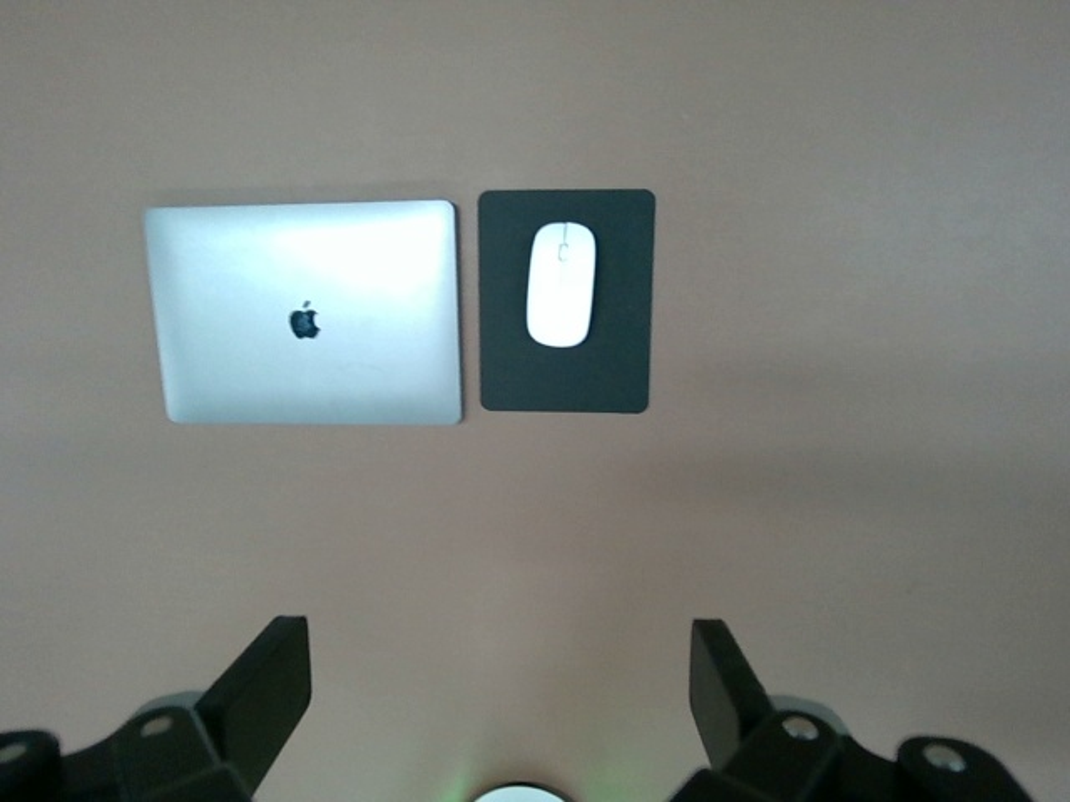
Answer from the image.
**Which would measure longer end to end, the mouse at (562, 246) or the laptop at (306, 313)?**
the laptop

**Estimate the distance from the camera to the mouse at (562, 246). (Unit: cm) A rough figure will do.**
roughly 59 centimeters

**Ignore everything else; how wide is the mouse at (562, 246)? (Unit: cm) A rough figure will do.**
roughly 6 centimeters

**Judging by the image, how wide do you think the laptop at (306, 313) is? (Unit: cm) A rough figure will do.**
roughly 21 centimeters

